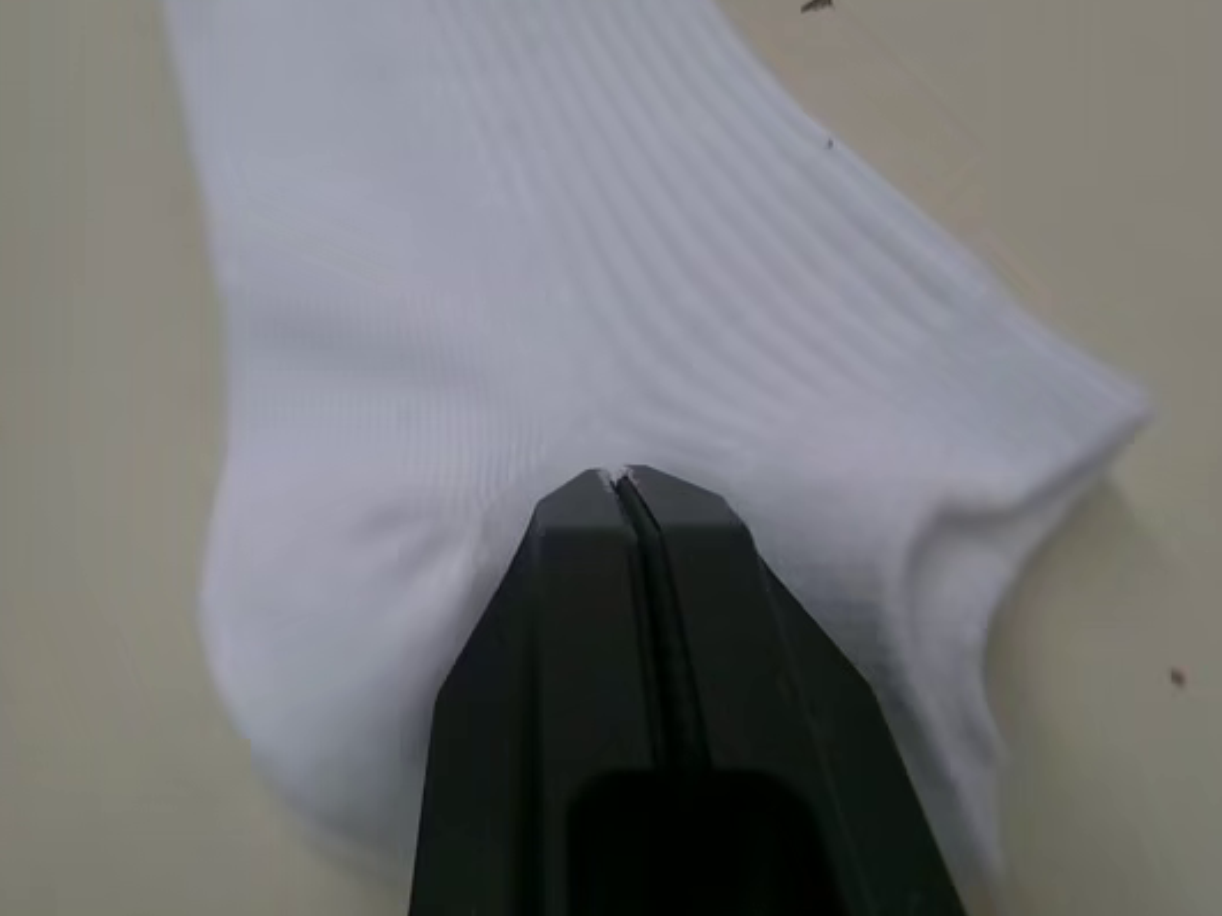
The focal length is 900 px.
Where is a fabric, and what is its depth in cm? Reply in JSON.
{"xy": [537, 240], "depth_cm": 11.7}
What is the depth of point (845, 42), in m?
0.135
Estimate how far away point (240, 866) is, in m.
0.088
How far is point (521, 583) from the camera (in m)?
0.074
